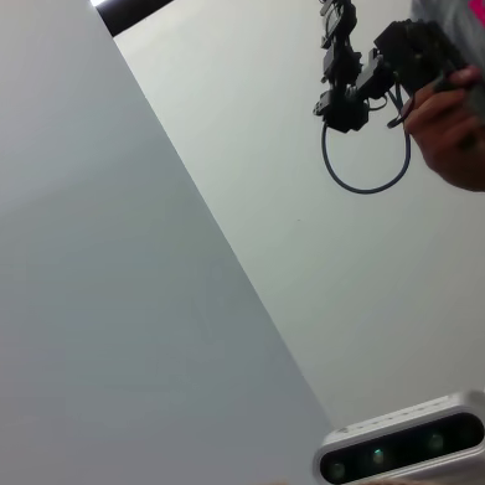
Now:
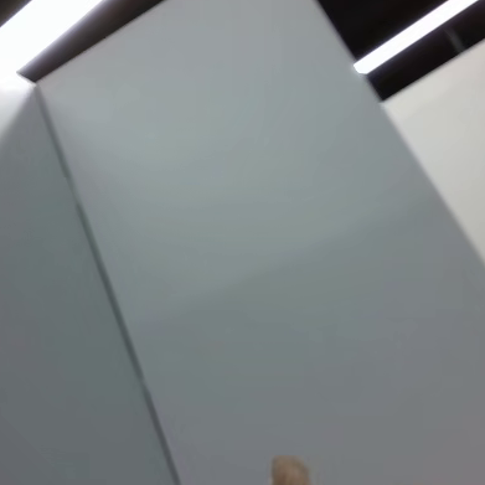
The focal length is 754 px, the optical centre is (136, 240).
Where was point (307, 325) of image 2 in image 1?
[52, 261]
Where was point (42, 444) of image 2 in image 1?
out of view
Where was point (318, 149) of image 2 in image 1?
[58, 89]
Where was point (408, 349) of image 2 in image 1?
[142, 278]
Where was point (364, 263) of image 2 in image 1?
[102, 201]
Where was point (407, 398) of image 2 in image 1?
[141, 322]
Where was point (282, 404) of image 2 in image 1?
[31, 338]
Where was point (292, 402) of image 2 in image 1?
[40, 335]
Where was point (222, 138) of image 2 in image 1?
out of view
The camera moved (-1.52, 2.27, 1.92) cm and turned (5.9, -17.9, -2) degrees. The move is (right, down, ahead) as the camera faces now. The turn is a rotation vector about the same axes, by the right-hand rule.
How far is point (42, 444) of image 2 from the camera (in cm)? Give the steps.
In image 1: out of view, so can't triangulate
Depth ~ 74.6 cm
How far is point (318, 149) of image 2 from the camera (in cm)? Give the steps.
In image 1: (58, 89)
Lens distortion: small
Without the rotation = (58, 89) rotated by (-5.9, 17.9, 2) degrees = (300, 169)
Shift in y = 169 - 149 = 20 px
Pixels from centre = 169 - 240 = -71 px
Depth = (focal length * move down - pixels from centre * move ahead) / shift = (754 * 2.27 - (-71) * 1.92) / 20 = (1711.58 - (-136.32)) / 20 = 1847.9 / 20 = 92.4 cm
